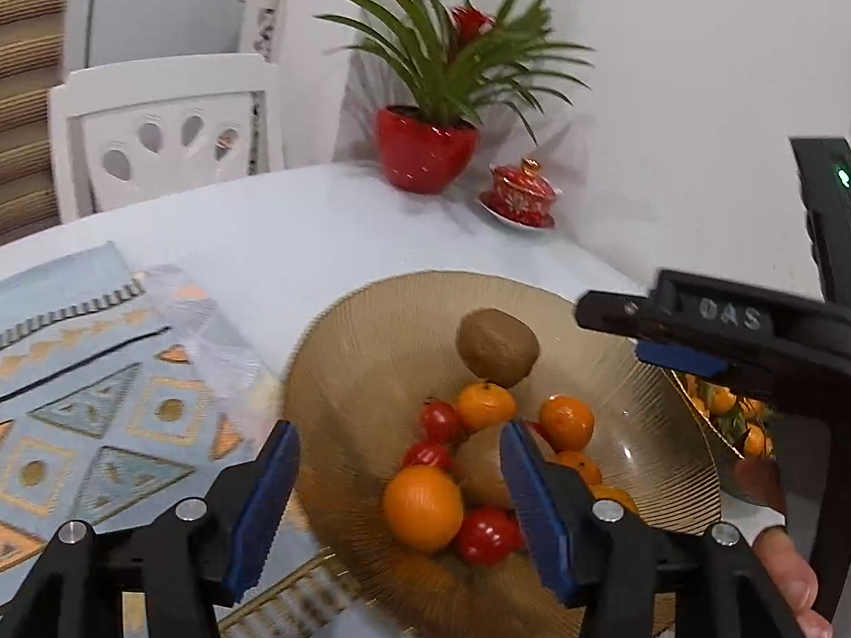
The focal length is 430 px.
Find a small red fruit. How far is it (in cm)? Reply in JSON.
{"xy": [440, 421], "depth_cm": 26.4}
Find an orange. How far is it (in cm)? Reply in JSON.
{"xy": [422, 501], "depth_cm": 19.9}
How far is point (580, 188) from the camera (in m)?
0.59
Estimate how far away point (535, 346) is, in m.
0.28
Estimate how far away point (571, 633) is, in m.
0.16
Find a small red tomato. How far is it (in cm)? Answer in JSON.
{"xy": [486, 536], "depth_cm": 20.0}
